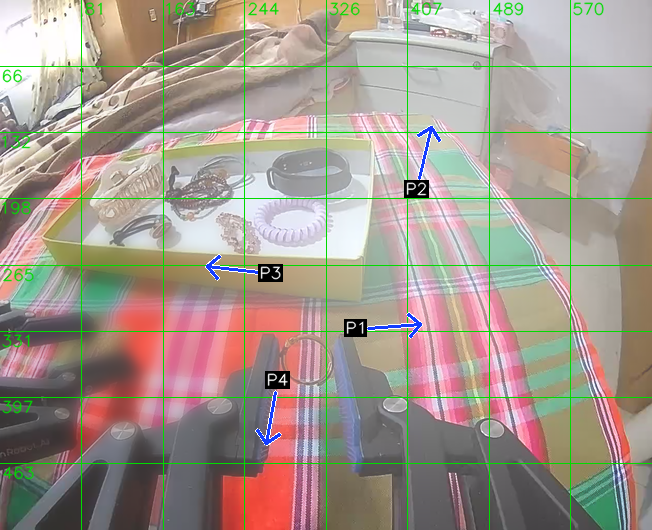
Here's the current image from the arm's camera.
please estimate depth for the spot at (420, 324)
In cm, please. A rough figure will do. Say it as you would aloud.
Seventeen centimetres.
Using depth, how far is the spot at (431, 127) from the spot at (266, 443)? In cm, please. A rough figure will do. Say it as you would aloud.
Thirty-eight centimetres.
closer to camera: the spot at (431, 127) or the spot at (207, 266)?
The spot at (207, 266).
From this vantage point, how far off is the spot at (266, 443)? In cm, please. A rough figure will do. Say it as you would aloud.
Seven centimetres.
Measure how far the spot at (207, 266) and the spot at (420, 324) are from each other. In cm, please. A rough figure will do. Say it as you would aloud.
Twelve centimetres.
